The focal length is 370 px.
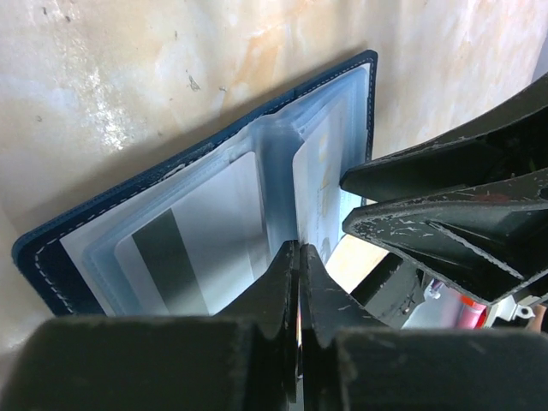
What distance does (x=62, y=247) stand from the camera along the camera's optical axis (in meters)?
0.096

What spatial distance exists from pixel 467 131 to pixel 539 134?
29mm

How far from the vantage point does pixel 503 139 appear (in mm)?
156

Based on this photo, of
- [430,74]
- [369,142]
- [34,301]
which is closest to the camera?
[34,301]

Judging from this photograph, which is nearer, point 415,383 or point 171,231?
point 415,383

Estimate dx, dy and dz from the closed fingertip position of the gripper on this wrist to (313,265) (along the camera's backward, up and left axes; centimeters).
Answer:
(3.5, 0.1, -0.3)

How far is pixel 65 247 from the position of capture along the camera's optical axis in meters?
0.096

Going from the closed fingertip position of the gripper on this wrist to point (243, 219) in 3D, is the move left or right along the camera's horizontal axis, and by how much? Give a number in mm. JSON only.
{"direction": "left", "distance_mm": 21}

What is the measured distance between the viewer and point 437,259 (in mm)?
169

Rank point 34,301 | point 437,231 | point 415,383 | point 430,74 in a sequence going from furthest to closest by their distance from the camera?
1. point 430,74
2. point 437,231
3. point 34,301
4. point 415,383

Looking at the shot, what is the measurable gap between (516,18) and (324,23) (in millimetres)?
322

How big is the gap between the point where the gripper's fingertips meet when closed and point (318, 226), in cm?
2.3

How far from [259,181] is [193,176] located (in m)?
0.030

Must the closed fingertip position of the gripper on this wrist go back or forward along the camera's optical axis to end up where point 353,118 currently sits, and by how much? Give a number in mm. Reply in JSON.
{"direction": "forward", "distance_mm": 19}

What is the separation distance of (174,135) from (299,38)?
62 mm

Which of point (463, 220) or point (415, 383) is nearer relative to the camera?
point (415, 383)

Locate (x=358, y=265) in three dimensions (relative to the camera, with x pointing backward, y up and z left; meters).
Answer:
(-0.264, -0.043, -0.061)

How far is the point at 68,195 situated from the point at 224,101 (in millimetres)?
55

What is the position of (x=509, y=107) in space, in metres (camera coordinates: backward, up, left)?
(-0.157, 0.044, -0.105)

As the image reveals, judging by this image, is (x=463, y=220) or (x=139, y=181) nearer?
(x=139, y=181)

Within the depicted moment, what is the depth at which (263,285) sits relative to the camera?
98mm

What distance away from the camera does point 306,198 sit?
0.480 feet

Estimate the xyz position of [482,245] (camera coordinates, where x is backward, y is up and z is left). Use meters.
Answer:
(-0.154, -0.017, -0.090)

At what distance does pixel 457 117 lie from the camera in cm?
31.8

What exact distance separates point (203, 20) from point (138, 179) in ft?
0.162

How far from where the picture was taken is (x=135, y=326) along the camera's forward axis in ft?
0.111

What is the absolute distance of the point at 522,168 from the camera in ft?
0.535
